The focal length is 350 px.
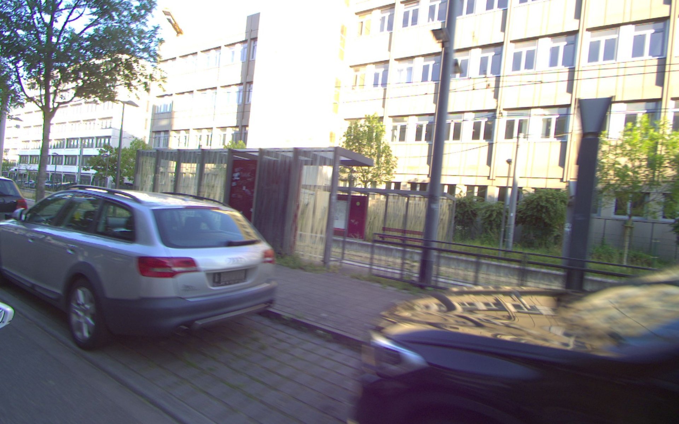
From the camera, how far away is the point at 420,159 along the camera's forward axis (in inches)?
1085

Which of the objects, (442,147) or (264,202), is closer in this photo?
(442,147)

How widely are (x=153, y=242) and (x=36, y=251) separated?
1774 mm

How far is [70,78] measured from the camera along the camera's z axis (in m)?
6.20

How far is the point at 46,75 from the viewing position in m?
6.73

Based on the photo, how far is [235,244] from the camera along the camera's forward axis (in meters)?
3.55

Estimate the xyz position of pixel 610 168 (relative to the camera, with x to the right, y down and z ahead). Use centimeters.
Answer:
(1192, -225, 1544)

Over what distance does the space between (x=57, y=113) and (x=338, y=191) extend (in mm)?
5856

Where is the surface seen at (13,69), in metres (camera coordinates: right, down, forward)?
(-5.69, -2.55, 6.07)

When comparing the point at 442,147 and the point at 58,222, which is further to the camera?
the point at 442,147

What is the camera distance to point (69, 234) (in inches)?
142

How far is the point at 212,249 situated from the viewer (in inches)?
130

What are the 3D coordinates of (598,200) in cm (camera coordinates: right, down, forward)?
(405, -32, 550)

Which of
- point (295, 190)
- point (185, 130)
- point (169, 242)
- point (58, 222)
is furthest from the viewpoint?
point (185, 130)

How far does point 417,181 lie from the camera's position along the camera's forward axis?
27.5 metres

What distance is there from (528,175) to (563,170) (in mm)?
1978

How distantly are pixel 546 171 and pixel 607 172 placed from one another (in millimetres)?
8351

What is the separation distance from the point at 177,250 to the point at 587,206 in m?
5.88

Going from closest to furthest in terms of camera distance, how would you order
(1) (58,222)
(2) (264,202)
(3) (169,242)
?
(3) (169,242) < (1) (58,222) < (2) (264,202)

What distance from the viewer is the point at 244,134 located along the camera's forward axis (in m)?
38.6

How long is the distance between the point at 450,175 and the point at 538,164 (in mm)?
5722

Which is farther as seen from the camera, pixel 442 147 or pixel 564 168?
pixel 564 168

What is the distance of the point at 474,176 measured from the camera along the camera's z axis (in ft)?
82.9
